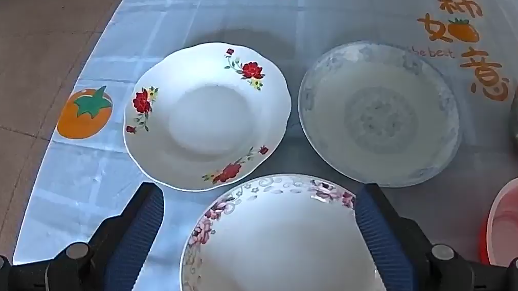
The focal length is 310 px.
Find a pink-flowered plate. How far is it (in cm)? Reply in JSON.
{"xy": [284, 290], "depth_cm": 23.7}
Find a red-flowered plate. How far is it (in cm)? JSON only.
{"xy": [209, 110], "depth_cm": 34.6}
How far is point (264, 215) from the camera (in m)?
0.271
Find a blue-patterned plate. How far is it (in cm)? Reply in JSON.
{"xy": [377, 110], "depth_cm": 32.3}
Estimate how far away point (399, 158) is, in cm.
29.0
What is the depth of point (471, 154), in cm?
28.5
